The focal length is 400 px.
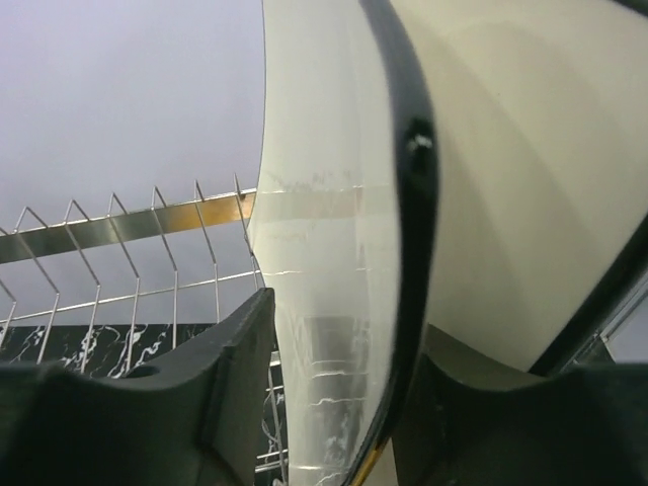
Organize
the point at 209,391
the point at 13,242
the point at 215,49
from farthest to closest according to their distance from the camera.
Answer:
1. the point at 215,49
2. the point at 13,242
3. the point at 209,391

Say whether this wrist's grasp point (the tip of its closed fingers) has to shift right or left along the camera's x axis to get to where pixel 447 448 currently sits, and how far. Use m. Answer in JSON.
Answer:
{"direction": "right", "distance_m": 0.019}

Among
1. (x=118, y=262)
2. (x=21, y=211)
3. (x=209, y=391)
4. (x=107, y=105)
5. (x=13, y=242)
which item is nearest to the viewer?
(x=209, y=391)

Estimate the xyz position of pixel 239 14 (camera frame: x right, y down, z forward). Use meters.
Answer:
(-0.074, -0.194, 0.328)

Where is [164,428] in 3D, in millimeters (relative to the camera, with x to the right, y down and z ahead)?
(-22, 24, 53)

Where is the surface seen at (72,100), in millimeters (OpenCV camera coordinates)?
(-247, -141, 378)

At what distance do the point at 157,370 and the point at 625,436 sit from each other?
0.073 meters

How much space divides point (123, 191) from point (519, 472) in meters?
0.500

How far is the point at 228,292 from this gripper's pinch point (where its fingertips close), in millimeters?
483

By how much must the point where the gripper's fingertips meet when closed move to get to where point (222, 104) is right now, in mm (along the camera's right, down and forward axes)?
(-101, -158, 236)

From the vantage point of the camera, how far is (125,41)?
340mm

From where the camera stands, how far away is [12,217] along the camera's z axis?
0.487 meters

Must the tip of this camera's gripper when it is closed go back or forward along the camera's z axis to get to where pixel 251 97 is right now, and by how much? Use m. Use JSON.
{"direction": "forward", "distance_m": 0.231}

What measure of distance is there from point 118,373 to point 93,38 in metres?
0.479

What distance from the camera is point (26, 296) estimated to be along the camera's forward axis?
24.08 inches

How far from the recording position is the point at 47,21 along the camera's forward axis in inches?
12.93

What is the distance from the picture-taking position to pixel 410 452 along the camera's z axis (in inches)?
3.12

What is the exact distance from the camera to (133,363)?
620 mm

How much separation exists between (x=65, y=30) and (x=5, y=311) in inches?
20.66

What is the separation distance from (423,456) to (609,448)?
43 millimetres

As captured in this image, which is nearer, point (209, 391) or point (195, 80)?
point (209, 391)

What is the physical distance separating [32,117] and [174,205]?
0.715ft

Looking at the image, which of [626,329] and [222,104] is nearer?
[222,104]

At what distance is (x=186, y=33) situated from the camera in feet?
1.108

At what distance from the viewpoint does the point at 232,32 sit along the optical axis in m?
0.339

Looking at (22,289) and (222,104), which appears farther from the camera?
(22,289)

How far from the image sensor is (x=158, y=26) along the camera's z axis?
0.333 meters
